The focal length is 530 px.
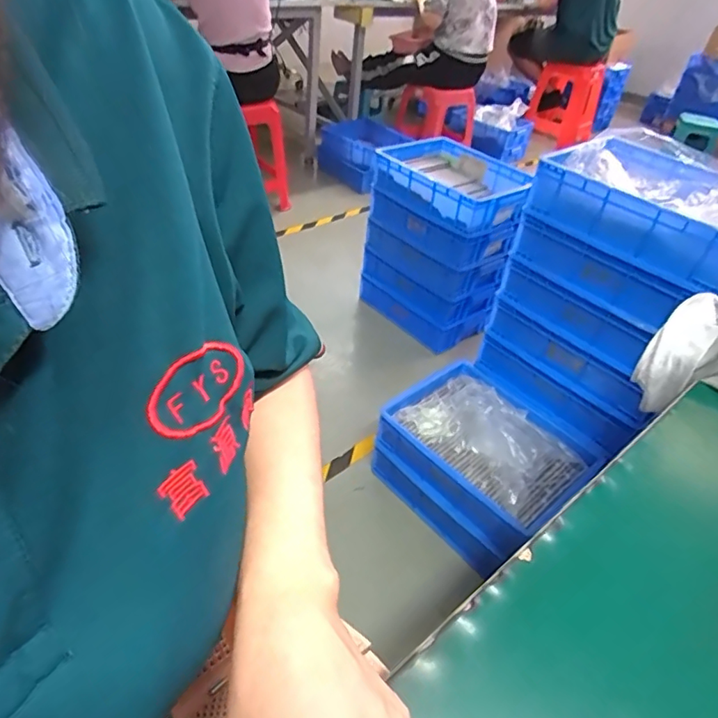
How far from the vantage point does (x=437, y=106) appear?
7.478 ft

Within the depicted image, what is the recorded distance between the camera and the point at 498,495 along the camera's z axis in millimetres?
1004

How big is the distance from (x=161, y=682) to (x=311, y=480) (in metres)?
0.118

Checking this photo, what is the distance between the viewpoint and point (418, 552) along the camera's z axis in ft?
3.794

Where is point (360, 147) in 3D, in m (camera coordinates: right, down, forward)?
(0.005, -0.922, 2.307)

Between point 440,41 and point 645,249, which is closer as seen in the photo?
point 645,249

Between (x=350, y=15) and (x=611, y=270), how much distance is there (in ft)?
5.622

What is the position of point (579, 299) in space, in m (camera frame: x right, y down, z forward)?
(0.421, -0.114, 1.011)

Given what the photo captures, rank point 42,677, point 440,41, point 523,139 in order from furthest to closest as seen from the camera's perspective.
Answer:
1. point 523,139
2. point 440,41
3. point 42,677

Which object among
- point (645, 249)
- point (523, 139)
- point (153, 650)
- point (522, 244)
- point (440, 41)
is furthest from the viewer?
point (523, 139)

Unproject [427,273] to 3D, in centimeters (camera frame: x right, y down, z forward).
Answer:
(19.3, -24.2, 148.7)

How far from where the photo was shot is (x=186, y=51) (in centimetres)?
21.7

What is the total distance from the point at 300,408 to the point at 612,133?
1.026 meters

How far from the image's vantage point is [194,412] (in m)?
0.200

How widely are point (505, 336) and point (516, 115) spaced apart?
6.064ft

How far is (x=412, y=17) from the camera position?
224.2 cm

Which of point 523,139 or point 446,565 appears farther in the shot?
point 523,139

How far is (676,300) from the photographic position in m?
0.888

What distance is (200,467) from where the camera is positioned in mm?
201

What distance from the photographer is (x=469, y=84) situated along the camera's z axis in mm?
2246

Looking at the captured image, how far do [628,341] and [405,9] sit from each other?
1987 millimetres

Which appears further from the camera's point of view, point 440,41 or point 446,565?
point 440,41

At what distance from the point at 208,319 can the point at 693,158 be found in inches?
41.81
